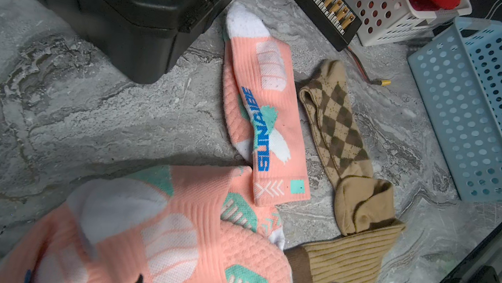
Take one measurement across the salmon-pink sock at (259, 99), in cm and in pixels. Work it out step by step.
Actual span ~ 20.2 cm
Opposite edges: (247, 9), (275, 204)
Span in the image = sqrt((275 - 247)**2 + (204 - 9)**2) = 197 px
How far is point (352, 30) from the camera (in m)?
0.365
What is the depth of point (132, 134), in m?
0.221
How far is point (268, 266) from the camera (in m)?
0.215
